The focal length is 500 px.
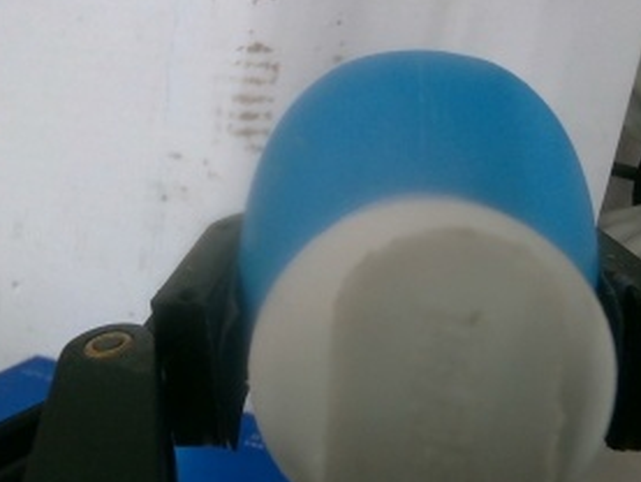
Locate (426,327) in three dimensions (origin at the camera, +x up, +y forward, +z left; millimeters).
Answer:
(-11, 63, -13)

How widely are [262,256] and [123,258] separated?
1.101ft

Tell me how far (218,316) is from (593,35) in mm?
312

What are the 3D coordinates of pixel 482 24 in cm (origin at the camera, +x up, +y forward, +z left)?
(13.5, 30.5, -10.1)

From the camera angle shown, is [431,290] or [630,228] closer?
[431,290]

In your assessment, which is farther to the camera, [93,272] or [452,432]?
[93,272]

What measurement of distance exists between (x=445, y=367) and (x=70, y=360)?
0.05 meters

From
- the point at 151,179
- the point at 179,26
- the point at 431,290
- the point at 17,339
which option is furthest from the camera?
the point at 17,339

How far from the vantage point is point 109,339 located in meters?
0.08

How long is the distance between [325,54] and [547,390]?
0.30 m

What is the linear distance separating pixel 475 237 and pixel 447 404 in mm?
22

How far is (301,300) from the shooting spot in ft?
0.22

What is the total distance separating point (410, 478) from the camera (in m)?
0.07

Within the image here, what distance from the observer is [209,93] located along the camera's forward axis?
0.35m

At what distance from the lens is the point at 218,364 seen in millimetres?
79

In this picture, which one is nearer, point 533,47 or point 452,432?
point 452,432

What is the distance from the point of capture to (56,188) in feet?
1.27

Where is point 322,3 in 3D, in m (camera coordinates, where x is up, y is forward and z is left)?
(0.154, 0.324, -0.002)

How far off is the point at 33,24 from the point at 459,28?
0.30m

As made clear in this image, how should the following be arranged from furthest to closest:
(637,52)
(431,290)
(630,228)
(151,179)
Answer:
(630,228) > (151,179) > (637,52) > (431,290)

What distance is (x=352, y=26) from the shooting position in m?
0.32

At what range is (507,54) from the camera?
12.01 inches

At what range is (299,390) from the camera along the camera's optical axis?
6.7cm
